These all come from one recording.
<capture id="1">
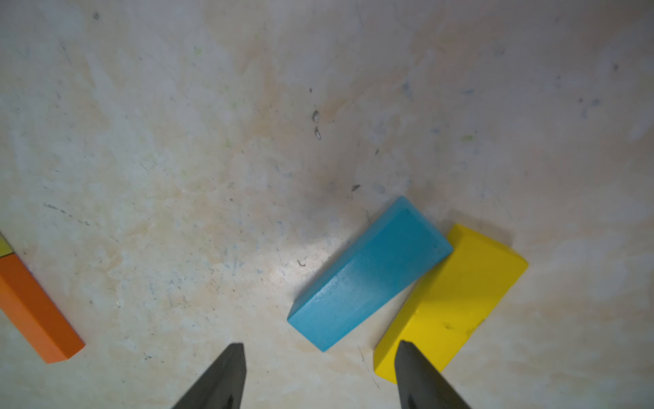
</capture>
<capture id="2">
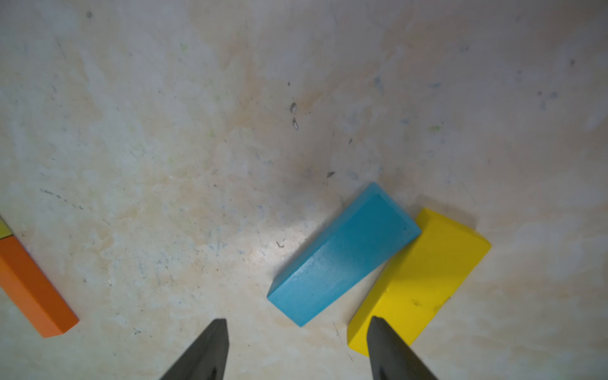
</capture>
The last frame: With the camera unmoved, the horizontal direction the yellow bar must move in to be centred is left.
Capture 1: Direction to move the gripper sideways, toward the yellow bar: right.
